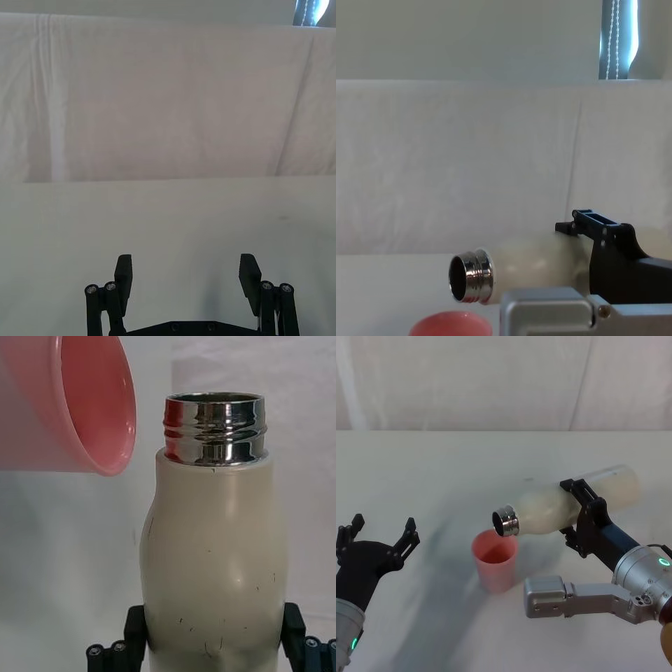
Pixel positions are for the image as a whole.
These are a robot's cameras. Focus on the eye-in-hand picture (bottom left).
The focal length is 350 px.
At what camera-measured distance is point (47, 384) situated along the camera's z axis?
11.4 cm

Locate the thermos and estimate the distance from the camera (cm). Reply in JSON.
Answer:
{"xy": [213, 569], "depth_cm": 12.9}

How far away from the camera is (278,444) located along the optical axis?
0.565 meters

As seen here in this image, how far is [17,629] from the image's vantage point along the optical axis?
21.3cm

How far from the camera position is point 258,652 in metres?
0.144

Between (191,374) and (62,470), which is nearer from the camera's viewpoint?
(62,470)

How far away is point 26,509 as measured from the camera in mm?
228

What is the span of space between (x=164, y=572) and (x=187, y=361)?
56.3 centimetres

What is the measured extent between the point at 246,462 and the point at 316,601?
48.1 centimetres

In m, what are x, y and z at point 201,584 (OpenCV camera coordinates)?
(0.013, 0.030, 0.131)

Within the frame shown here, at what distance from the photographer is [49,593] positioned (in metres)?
0.244

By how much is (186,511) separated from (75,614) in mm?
184

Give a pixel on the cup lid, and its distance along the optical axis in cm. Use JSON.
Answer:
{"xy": [48, 397], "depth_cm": 11.6}

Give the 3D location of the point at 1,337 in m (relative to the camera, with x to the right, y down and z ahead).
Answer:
(-0.057, -0.058, 0.125)

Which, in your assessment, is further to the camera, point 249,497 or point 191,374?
point 191,374

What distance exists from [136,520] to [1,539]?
8.24 inches

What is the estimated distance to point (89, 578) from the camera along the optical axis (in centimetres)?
29.7

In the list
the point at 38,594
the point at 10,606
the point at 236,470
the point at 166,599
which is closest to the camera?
the point at 236,470

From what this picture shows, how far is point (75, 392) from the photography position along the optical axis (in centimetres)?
17.2
